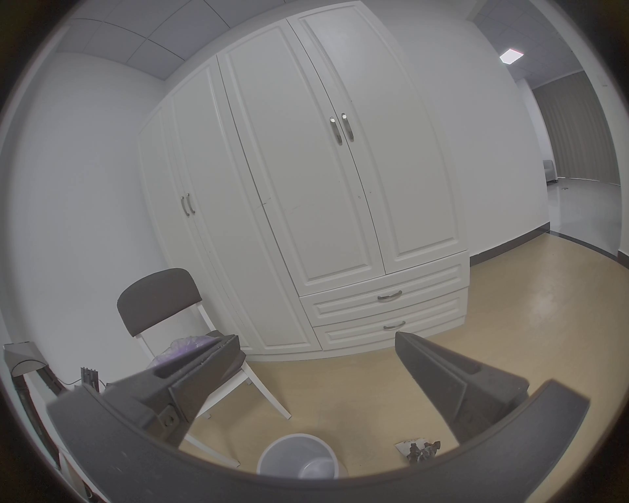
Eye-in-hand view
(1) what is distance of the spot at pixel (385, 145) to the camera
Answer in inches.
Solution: Roughly 21.1 in
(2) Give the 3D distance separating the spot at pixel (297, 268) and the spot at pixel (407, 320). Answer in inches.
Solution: Roughly 23.0 in
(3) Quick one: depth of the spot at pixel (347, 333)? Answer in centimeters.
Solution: Roughly 79.9 cm
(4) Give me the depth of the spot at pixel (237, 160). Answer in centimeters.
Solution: Roughly 63.0 cm
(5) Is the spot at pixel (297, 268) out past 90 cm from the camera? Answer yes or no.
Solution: No
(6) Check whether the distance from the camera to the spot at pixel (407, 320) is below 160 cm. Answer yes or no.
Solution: Yes
